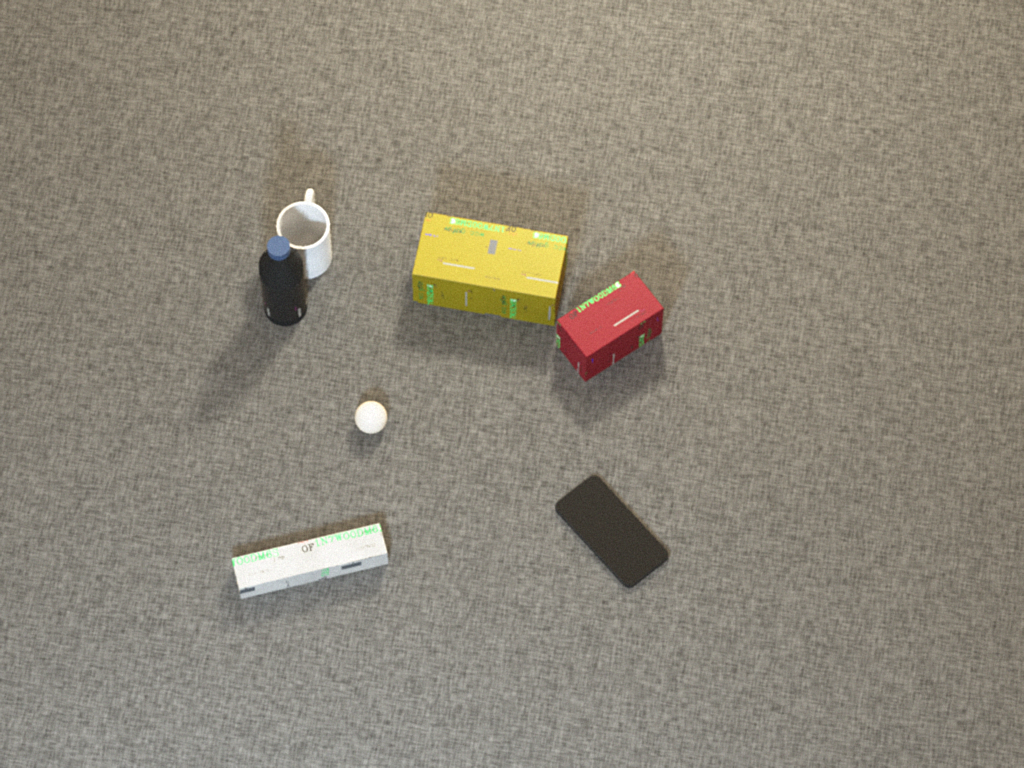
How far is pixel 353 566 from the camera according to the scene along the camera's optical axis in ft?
16.371

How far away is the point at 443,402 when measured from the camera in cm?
511.0

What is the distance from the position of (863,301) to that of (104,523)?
3.499 ft

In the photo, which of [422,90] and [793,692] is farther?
[422,90]

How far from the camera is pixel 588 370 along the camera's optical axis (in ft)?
16.715

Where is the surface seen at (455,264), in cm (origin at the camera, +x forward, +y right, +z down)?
(509.9, -7.6, -16.0)

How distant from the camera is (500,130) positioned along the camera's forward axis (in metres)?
5.282

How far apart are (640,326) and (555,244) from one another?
161 millimetres

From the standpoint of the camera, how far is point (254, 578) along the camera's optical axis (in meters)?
4.964

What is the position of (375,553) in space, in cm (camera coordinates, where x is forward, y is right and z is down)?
(497.9, -17.8, 22.1)

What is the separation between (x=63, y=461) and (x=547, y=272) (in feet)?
2.270

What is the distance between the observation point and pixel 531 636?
195.73 inches

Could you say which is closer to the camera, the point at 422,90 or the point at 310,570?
the point at 310,570

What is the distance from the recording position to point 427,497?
5.053 meters

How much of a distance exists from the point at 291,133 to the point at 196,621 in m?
0.730

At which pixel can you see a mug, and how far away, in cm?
(307, 234), 520.9 cm

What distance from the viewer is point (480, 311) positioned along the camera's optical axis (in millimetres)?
5158
